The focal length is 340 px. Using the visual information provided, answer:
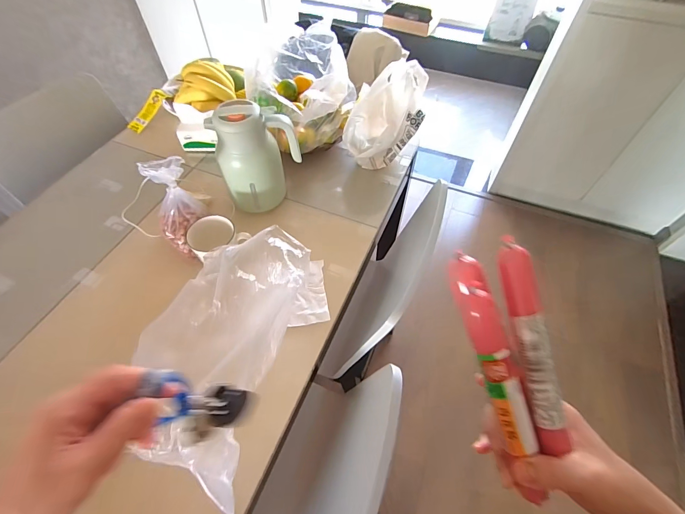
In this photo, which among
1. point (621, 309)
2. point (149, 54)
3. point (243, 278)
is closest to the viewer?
point (243, 278)

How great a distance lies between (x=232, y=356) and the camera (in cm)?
48.7

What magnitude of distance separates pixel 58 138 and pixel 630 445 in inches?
81.53

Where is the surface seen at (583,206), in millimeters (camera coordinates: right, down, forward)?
(1310, -276, 1845)

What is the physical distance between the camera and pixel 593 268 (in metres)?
1.655

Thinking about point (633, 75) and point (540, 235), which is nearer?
point (633, 75)

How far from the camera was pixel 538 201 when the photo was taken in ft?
5.645

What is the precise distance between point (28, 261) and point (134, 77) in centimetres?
169.6

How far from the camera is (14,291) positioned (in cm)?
72.1

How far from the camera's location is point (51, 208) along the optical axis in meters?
0.801

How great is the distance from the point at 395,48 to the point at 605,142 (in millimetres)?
1145

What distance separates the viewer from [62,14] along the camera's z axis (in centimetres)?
155.9

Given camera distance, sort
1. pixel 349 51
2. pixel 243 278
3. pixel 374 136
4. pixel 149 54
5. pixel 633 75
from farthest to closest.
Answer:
pixel 149 54, pixel 633 75, pixel 349 51, pixel 374 136, pixel 243 278

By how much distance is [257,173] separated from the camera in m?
0.733

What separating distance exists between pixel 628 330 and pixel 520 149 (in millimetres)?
952

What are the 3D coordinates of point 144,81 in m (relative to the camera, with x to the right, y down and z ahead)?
(-1.185, -1.049, 2.031)

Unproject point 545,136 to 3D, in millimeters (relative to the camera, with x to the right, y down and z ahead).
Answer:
(930, -552, 1551)

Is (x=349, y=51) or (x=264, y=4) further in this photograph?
(x=264, y=4)

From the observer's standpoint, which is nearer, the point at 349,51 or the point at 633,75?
the point at 349,51

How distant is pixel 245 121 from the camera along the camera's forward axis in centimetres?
66.0

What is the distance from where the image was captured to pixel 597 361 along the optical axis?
4.583 ft

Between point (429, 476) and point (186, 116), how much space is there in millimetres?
1362

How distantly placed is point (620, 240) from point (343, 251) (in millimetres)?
1710
